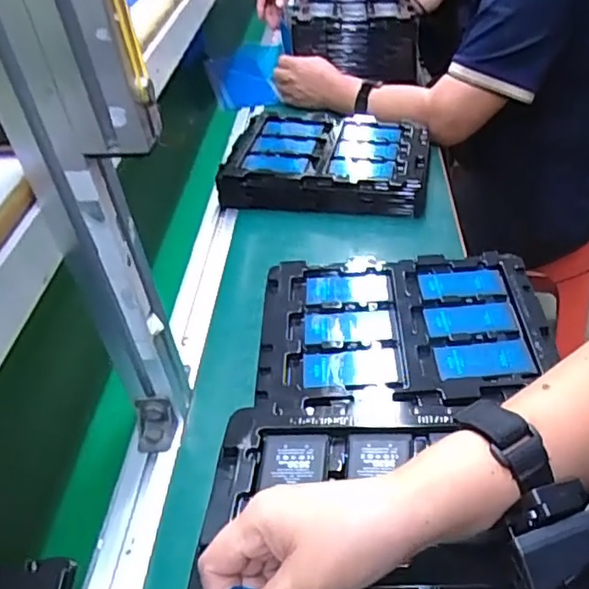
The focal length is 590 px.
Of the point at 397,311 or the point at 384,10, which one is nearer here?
the point at 397,311

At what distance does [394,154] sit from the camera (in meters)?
0.885

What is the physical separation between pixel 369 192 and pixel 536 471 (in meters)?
0.586

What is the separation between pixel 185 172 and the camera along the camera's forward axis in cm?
111.4

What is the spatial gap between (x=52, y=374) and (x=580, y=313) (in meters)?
1.081

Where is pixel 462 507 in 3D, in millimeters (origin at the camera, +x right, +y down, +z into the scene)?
(85, 108, 277)

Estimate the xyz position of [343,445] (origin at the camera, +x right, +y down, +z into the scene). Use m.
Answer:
(0.035, 0.108, 0.410)

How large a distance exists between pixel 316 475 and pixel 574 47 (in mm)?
838

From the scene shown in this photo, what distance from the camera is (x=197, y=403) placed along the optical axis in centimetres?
58.2

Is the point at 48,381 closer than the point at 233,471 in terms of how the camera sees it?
No

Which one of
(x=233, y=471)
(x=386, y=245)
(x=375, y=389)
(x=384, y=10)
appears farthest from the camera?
(x=384, y=10)

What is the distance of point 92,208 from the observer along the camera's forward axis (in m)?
0.437

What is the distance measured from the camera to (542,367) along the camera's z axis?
50.5 centimetres

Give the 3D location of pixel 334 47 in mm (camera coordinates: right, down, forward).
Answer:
(80, -420, 1111)

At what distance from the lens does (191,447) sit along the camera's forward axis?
54.2cm

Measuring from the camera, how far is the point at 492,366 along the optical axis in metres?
0.513

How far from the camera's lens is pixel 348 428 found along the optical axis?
0.417 m

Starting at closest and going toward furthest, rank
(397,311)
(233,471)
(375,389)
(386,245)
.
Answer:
(233,471)
(375,389)
(397,311)
(386,245)

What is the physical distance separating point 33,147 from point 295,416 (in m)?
0.235

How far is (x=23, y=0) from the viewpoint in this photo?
36.8 cm

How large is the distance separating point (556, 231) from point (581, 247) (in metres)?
0.068

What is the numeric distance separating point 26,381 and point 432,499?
1.754 ft

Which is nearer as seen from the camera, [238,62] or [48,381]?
[48,381]
